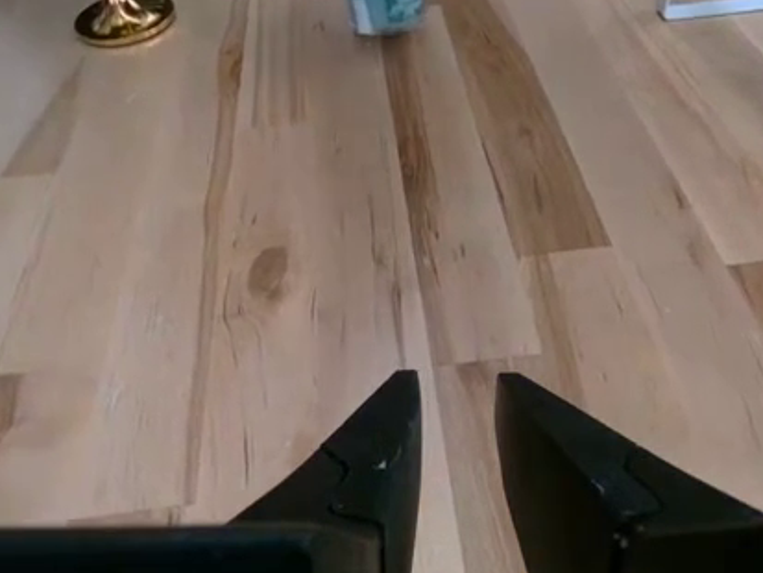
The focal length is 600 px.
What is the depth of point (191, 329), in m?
0.253
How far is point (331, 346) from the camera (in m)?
0.244
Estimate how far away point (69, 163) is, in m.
0.327
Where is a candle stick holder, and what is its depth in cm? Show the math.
Position in the image: (126, 19)
Edge pixels: (99, 1), (169, 25)
Apparent span = sqrt((169 - 99)**2 + (25 - 1)**2) = 74 px
True span ~ 4.9 cm
Distance from the camera = focal length * true span / apparent span = 600 * 4.9 / 74 = 39.7 cm
